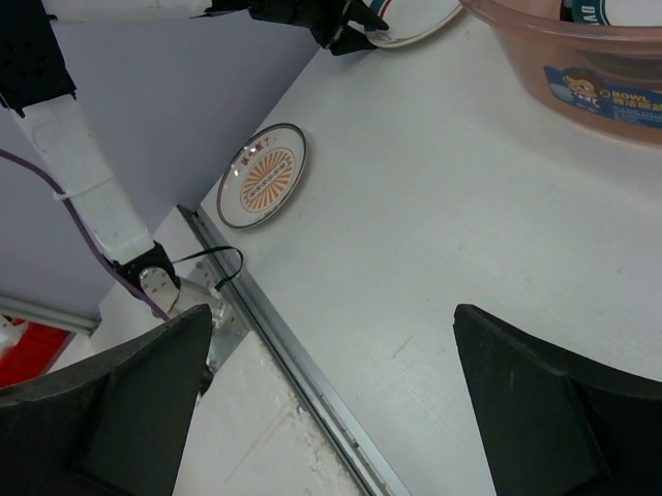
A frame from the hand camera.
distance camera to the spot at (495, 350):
110 millimeters
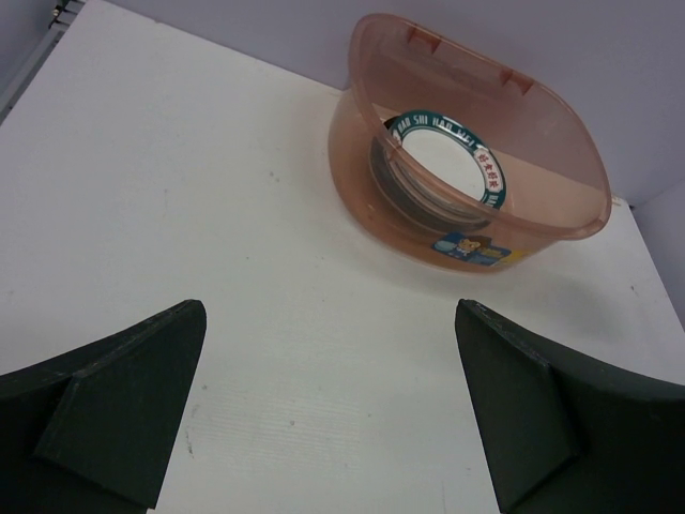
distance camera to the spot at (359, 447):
418 millimeters
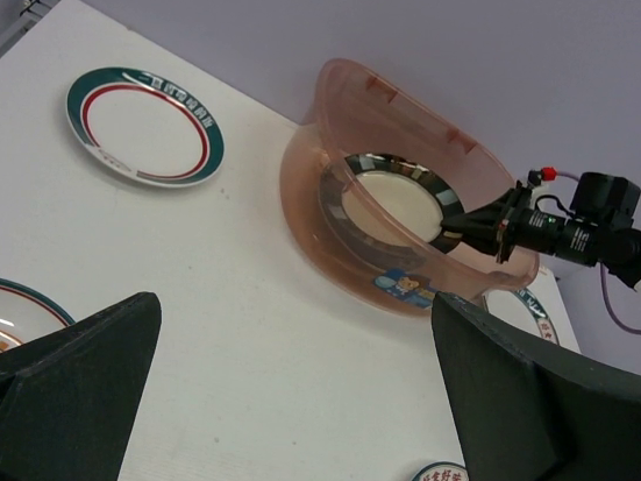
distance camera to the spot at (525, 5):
639 millimeters
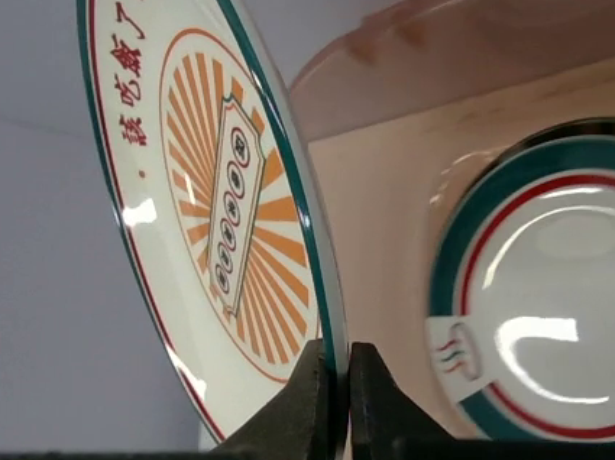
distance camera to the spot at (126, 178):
262 millimeters
